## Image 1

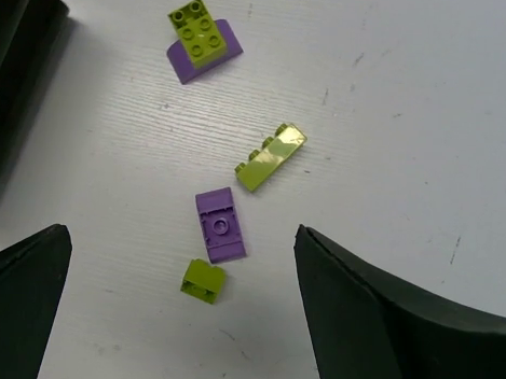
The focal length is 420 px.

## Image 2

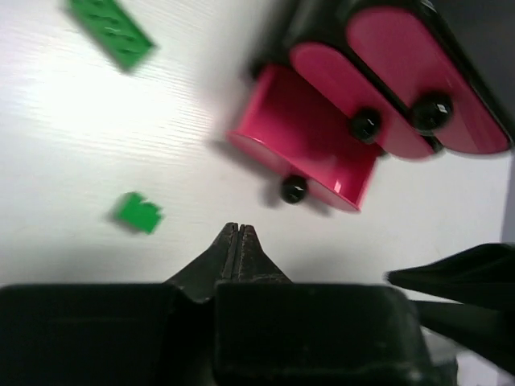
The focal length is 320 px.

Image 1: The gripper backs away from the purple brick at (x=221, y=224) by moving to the left.
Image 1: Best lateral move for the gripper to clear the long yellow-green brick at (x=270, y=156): left.
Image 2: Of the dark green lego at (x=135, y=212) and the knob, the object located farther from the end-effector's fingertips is the knob.
